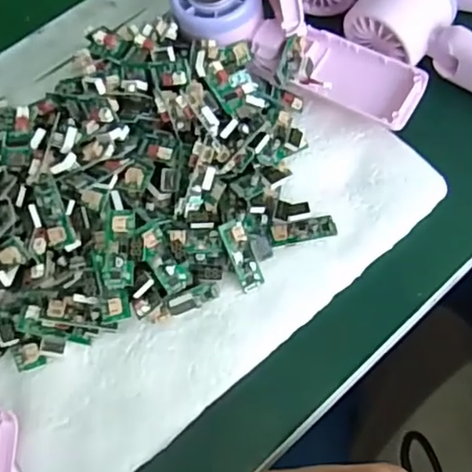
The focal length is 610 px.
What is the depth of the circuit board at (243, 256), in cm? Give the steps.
Endpoints: (228, 221), (253, 288)
Real span ≈ 3.9 cm
Span in pixels = sqrt((253 - 228)^2 + (288 - 221)^2) = 72 px
Distance = focal length * real span / span in pixels = 610 * 3.9 / 72 = 33.0 cm
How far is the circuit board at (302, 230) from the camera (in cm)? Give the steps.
Endpoints: (268, 234), (336, 226)
Real span ≈ 3.8 cm
Span in pixels = sqrt((336 - 268)^2 + (234 - 226)^2) = 68 px
Distance = focal length * real span / span in pixels = 610 * 3.8 / 68 = 34.1 cm
